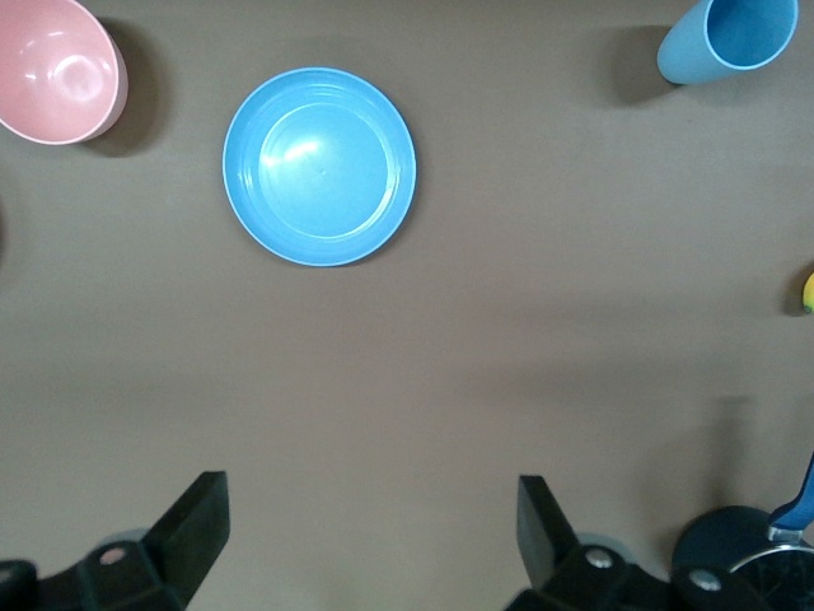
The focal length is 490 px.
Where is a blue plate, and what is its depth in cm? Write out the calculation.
Location: (318, 149)
Edge pixels: (319, 68), (319, 265)
Size in the image = 265 - 68 = 197 px
True size ≈ 19.8 cm
Distance from the camera = focal length × true size / size in the image = 490 × 19.8 / 197 = 49.2 cm
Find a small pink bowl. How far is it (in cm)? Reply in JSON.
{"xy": [64, 73], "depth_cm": 49.4}
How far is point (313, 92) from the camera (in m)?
0.50
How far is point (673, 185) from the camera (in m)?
0.53
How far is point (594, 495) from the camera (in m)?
0.61
